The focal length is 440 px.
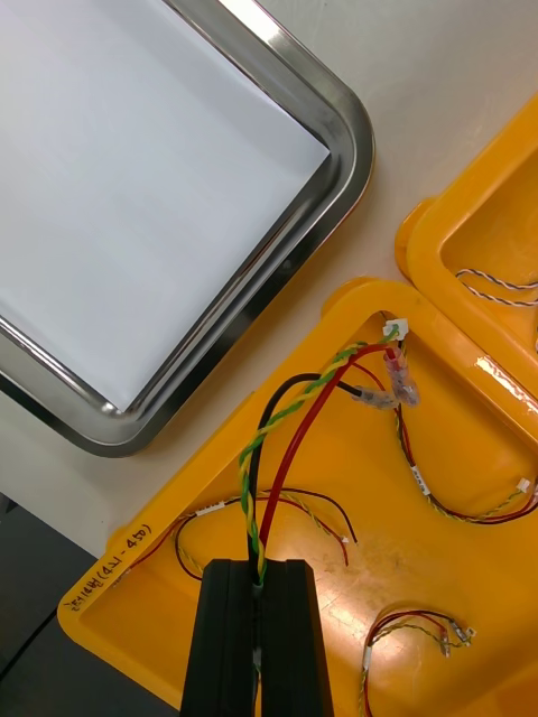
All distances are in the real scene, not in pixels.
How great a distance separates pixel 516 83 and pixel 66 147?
9.88 inches

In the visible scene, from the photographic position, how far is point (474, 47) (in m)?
0.228

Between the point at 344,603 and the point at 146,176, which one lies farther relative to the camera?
the point at 344,603

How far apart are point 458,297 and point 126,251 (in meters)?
0.191

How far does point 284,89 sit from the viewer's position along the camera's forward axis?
0.754 ft

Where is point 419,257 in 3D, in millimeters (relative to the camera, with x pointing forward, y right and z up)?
(197, 72, 45)

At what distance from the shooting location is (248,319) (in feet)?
0.817

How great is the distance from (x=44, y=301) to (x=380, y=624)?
342 mm

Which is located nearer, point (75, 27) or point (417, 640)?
point (75, 27)

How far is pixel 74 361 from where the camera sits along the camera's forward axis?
0.299m

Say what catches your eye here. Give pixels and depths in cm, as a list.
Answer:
- tray (342, 130): 22.1 cm

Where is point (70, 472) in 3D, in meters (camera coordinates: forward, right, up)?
(0.333, -0.143, -0.086)

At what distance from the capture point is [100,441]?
284 millimetres

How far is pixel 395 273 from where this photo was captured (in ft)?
0.872

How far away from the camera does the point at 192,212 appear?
26.2cm

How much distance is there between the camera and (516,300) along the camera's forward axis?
0.855 ft

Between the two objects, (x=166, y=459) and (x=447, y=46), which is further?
(x=166, y=459)

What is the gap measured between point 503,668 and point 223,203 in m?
0.409
